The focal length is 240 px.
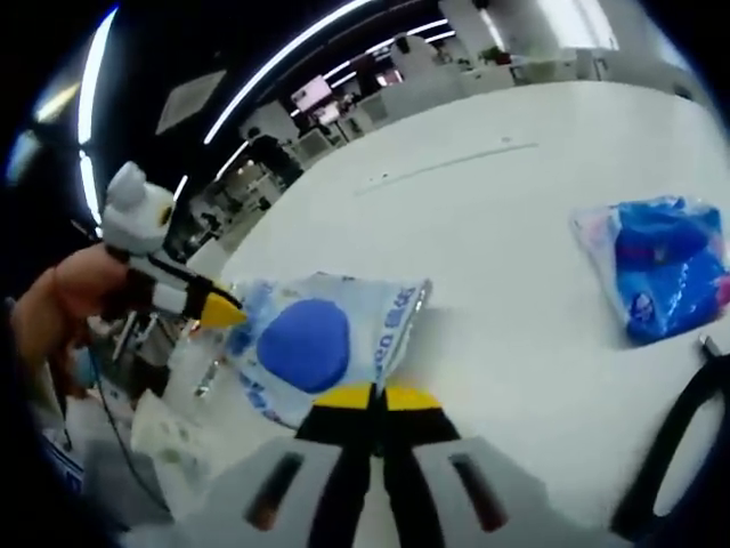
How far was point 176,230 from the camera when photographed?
13.379ft

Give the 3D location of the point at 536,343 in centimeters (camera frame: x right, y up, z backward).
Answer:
(8.3, -3.3, -10.0)

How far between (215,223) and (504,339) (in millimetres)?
6238

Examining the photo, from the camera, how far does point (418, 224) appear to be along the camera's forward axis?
0.224m

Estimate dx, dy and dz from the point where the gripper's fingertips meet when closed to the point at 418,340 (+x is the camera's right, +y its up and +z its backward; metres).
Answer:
(0.015, 0.018, -0.014)

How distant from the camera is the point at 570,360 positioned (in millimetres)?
83

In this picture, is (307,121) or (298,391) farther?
(307,121)

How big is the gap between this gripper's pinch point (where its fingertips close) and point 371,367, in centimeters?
1.5

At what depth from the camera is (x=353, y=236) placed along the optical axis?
0.273 metres

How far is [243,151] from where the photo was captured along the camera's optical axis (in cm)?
432.0

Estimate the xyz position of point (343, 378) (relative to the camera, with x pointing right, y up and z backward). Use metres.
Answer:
(-0.019, -0.060, -0.136)

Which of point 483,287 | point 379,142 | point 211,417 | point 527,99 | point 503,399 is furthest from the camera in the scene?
point 379,142

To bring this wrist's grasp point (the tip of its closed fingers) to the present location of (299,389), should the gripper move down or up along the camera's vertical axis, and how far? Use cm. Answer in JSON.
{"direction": "down", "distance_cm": 1.9}

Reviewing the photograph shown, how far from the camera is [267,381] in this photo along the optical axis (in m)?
0.160

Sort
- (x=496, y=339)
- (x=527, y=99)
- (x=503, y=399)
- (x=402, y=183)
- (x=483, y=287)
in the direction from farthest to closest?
1. (x=527, y=99)
2. (x=402, y=183)
3. (x=483, y=287)
4. (x=496, y=339)
5. (x=503, y=399)

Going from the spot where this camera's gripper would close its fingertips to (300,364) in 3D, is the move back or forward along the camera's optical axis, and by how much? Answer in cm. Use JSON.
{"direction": "forward", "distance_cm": 2.4}

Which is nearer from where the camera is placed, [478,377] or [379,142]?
[478,377]

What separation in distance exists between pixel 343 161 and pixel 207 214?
5.681 m

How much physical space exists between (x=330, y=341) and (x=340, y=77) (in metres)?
5.763

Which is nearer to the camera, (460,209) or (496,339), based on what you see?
(496,339)

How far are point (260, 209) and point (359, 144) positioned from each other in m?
4.414

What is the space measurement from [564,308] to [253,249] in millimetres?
553

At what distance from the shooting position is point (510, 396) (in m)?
0.091

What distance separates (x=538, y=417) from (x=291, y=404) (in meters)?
0.145

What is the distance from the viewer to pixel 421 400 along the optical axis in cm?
9.3

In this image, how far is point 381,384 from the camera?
0.368ft

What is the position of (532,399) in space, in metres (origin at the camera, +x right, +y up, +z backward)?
(0.073, -0.056, -0.084)
